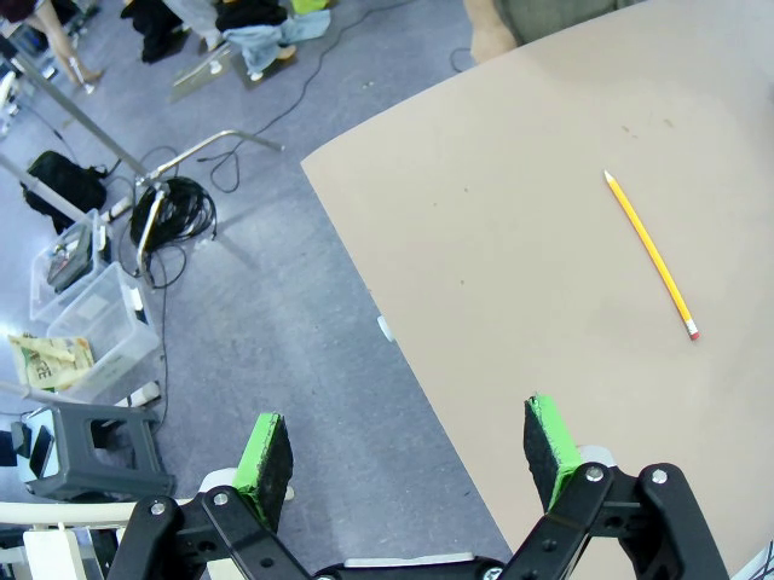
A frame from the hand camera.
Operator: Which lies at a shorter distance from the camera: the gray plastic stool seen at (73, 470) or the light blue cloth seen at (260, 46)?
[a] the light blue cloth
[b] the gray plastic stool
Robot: b
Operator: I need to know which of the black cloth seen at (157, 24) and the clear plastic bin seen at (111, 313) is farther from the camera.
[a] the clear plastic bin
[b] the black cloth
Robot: b
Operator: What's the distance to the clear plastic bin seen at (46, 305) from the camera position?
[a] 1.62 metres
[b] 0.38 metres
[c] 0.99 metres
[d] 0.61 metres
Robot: a
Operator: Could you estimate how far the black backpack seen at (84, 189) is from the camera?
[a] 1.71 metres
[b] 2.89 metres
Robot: a
